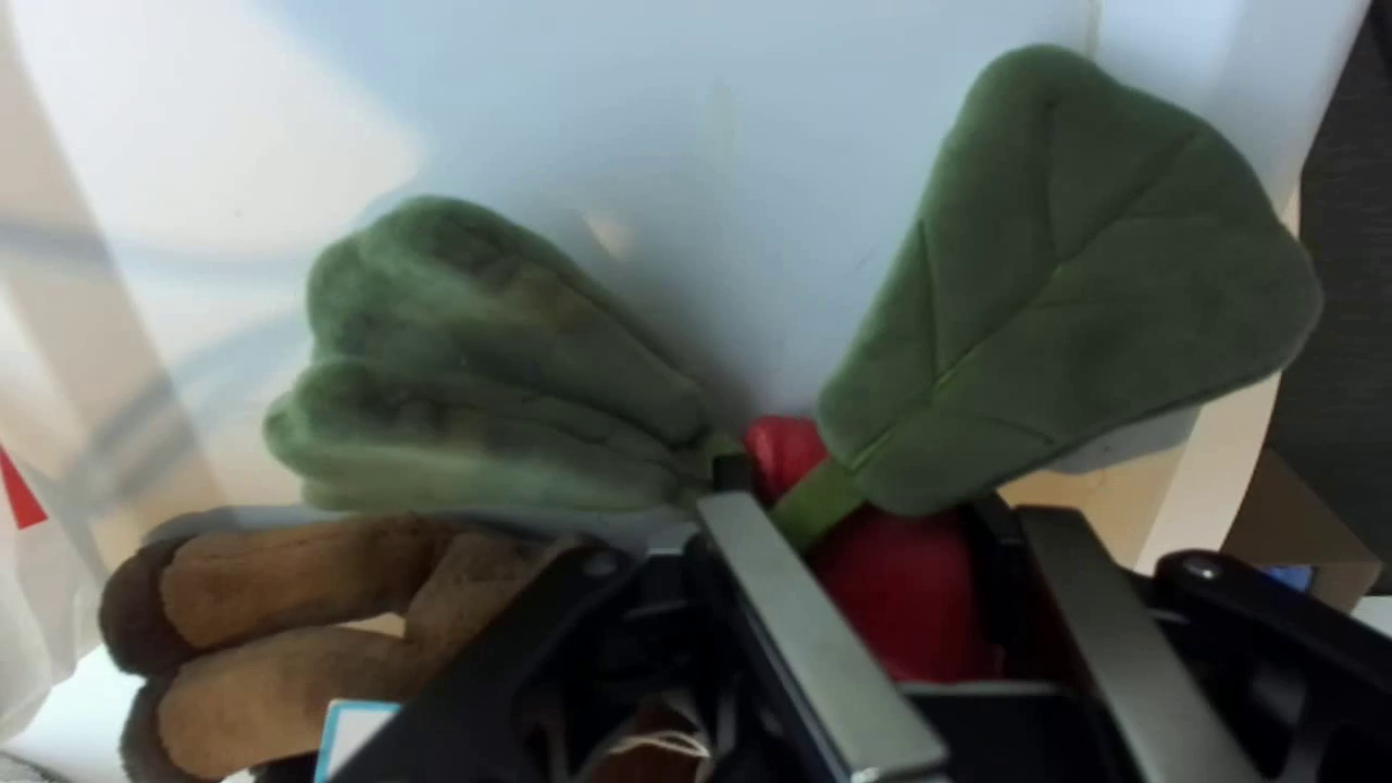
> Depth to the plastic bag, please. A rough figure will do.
Roughly 8 inches from the viewpoint.
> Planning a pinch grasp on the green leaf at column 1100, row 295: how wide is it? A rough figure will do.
Looks like 2 inches.
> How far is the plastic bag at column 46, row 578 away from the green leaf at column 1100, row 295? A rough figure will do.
That's roughly 10 inches.
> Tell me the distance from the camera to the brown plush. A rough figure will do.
Looks like 7 inches.
